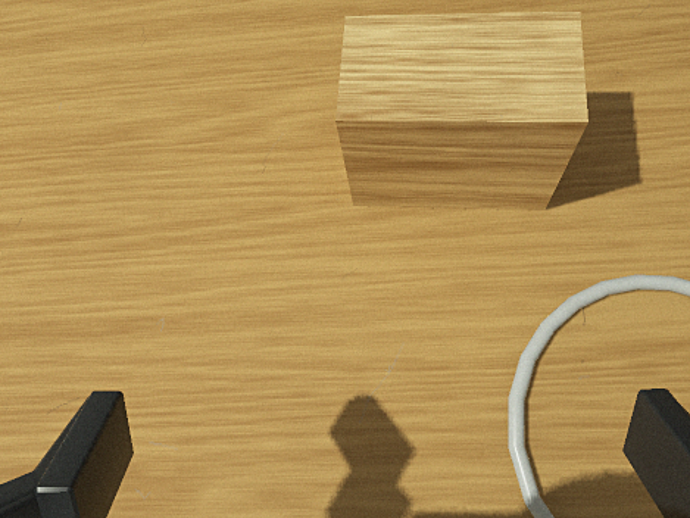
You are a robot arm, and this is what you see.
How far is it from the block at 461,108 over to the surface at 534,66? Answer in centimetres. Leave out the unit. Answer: 2.3
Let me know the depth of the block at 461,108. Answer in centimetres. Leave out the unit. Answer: 15.8
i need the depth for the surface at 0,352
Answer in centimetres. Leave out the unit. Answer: 20.5
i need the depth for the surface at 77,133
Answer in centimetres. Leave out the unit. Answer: 23.4
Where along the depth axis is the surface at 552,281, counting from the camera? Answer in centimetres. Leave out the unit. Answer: 19.4
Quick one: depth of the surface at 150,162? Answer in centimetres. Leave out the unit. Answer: 22.6
